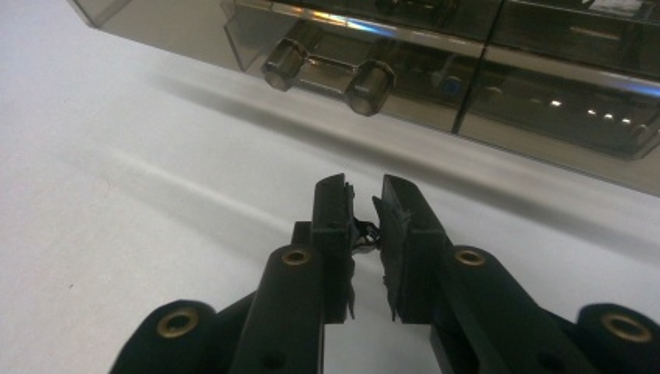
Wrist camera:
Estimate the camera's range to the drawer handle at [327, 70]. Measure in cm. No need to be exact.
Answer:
9cm
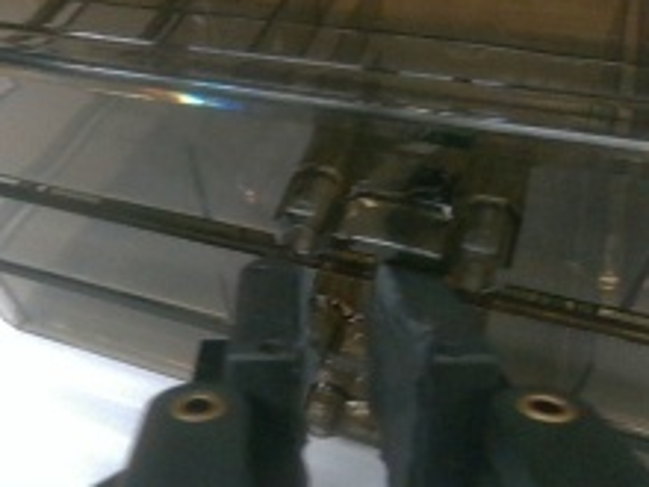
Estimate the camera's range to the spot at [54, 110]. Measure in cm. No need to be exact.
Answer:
11cm
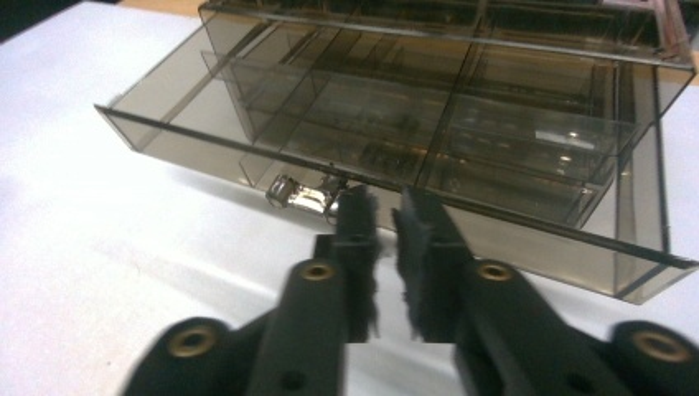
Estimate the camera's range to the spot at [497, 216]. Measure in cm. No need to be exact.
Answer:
9cm
